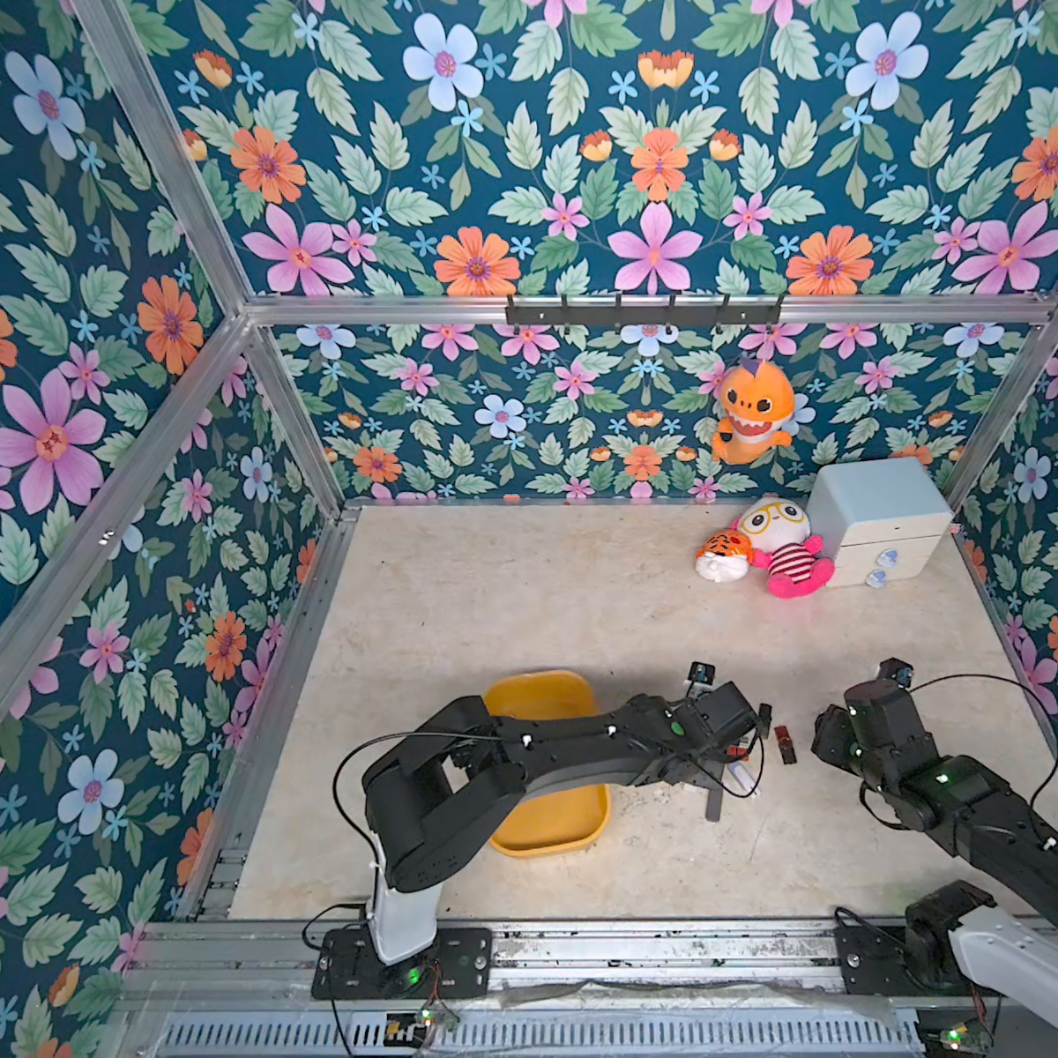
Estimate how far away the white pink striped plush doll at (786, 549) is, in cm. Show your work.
True size ~ 19.3 cm
Edge pixels: (758, 499), (813, 599)
Apparent size = sqrt((813 - 758)**2 + (599 - 499)**2) = 114 px
Focal length ~ 650 px
Depth = focal length * true size / apparent size = 650 * 19.3 / 114 = 110.0 cm
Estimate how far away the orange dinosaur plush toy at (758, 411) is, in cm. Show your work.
True size ~ 10.6 cm
Edge pixels: (724, 411), (793, 411)
Apparent size = 793 - 724 = 69 px
Depth = focal length * true size / apparent size = 650 * 10.6 / 69 = 99.9 cm
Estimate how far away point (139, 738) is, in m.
0.789
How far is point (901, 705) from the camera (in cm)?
65.1
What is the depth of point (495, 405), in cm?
110.3
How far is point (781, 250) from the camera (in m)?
0.902
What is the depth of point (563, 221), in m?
0.872
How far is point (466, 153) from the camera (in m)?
0.801
